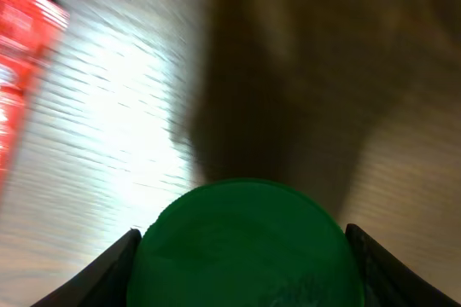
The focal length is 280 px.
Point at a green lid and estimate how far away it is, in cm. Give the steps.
Pixel: (243, 246)
Endpoints: (141, 243), (347, 243)
Span in pixels = 347 - 141 = 206 px
Real span ≈ 5.8 cm
Depth = focal length · real span / span in pixels = 280 · 5.8 / 206 = 7.9 cm
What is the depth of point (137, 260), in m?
0.079
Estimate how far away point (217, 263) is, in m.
0.072
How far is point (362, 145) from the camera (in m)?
0.114
